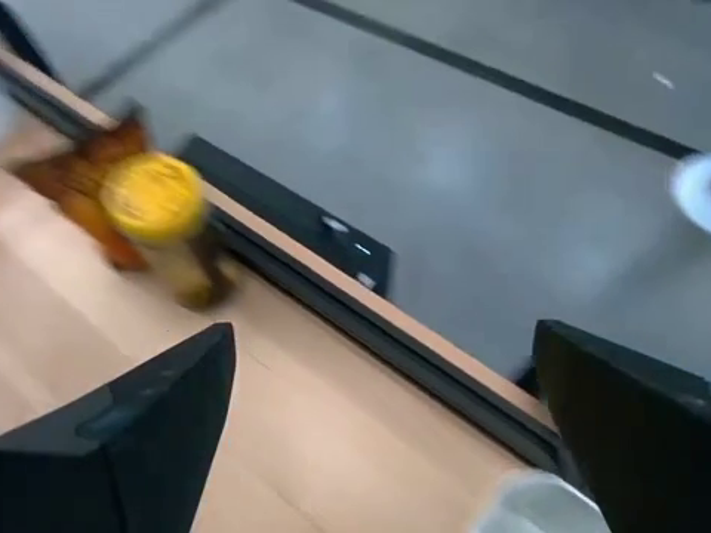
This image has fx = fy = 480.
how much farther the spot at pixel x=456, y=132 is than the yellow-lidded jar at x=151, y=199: 1.29 m
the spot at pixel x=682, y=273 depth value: 1.28 m
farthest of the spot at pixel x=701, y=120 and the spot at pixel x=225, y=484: the spot at pixel x=701, y=120
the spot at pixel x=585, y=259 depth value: 1.31 m
